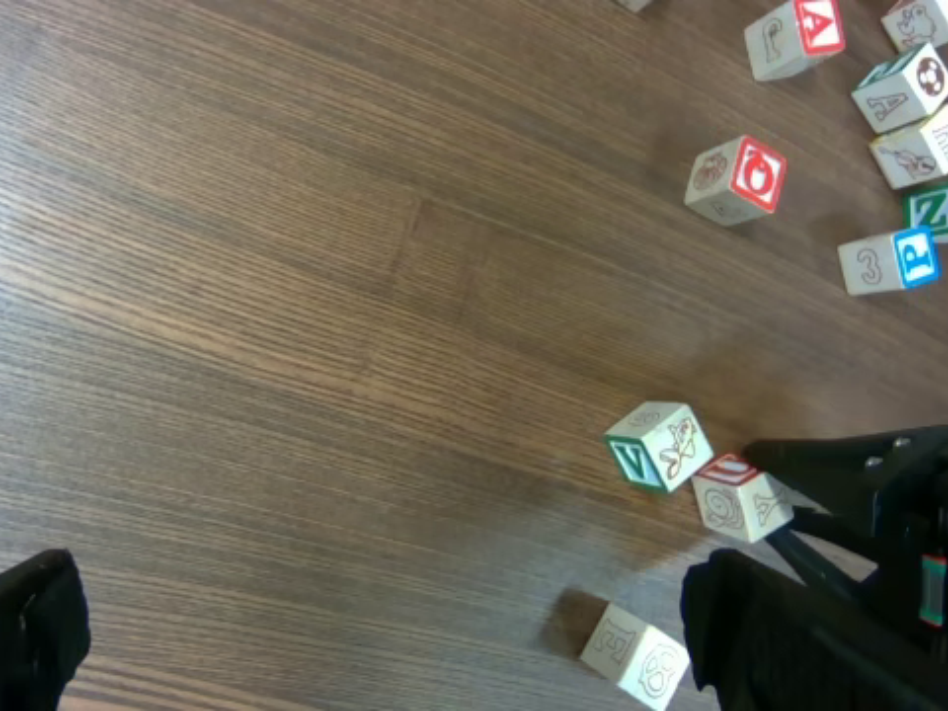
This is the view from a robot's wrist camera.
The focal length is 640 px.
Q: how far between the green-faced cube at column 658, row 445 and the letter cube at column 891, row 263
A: About 18.0 cm.
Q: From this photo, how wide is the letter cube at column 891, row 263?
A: About 2.9 cm.
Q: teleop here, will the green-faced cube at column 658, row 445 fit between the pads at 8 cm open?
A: Yes.
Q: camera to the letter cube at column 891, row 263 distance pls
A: About 33.8 cm.
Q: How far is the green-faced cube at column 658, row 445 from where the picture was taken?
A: About 28.5 cm.
